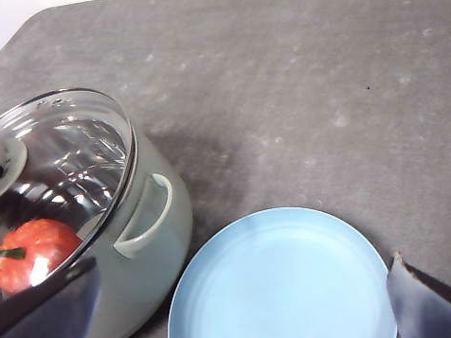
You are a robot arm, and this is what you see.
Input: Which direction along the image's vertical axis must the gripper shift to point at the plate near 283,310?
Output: Down, in the image.
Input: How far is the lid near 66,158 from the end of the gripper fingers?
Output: 15.9 inches from the fingertips.
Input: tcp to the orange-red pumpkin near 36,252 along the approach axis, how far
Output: The orange-red pumpkin near 36,252 is 8.8 inches ahead.
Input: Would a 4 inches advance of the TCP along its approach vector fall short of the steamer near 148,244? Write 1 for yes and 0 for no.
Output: 1
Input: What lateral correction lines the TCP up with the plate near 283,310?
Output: Maybe 1.4 inches to the right.
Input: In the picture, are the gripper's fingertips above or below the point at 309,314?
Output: The gripper's fingertips appear above the point at 309,314 in the picture.
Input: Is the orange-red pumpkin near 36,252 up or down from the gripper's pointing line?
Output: Move the gripper down.
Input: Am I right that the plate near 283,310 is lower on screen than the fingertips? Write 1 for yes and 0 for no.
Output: 1.
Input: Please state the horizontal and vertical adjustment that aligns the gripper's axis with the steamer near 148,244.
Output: Go 3.0 inches to the left and 3.7 inches down.
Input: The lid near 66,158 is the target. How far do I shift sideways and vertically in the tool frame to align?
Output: The alignment correction needed for the lid near 66,158 in the gripper's own frame is 7.8 inches to the left and 2.9 inches down.
